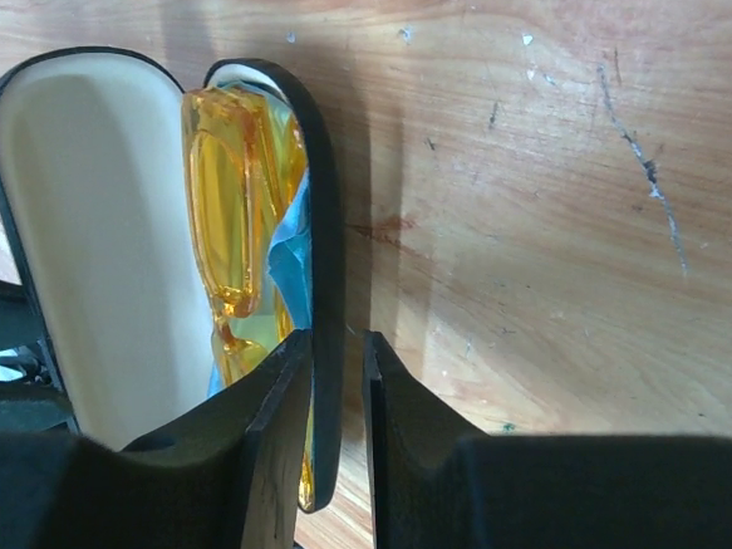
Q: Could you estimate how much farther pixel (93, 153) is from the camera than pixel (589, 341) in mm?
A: roughly 37 millimetres
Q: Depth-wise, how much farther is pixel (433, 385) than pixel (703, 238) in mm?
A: roughly 65 millimetres
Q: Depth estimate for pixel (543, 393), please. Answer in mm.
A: roughly 142 millimetres
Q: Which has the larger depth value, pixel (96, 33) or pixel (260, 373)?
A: pixel (96, 33)
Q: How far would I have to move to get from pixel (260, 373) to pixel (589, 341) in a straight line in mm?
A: roughly 76 millimetres
